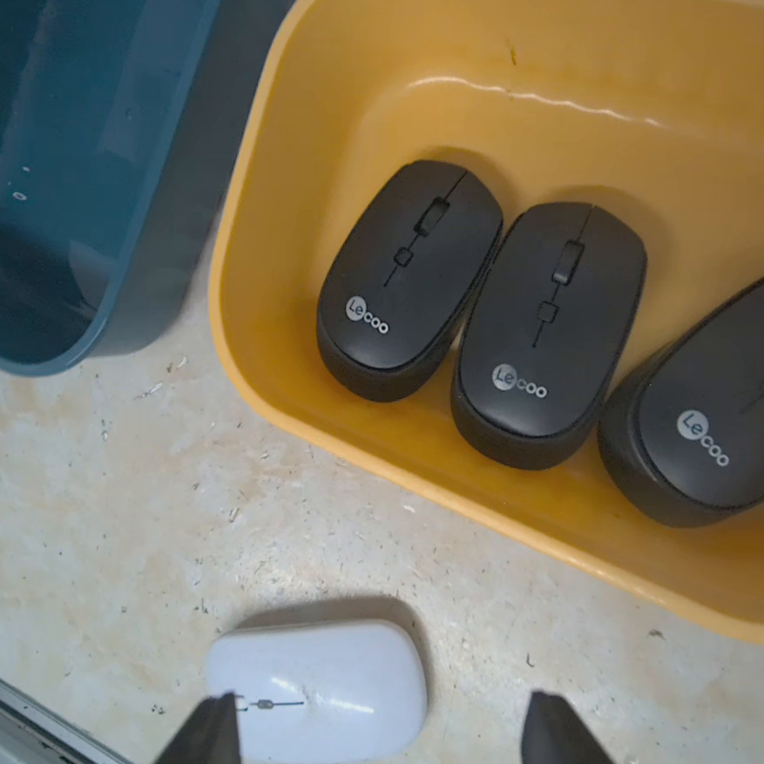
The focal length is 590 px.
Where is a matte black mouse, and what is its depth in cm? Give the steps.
Pixel: (545, 334)
Edges: (473, 306), (617, 359)
Span in pixels = sqrt((617 - 473)^2 + (359 - 306)^2) = 153 px
Real span ≈ 5.5 cm
Distance from the camera = focal length * real span / span in pixels = 590 * 5.5 / 153 = 21.2 cm
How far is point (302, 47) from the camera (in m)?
0.214
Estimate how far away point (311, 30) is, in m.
0.213
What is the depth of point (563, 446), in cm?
21.7
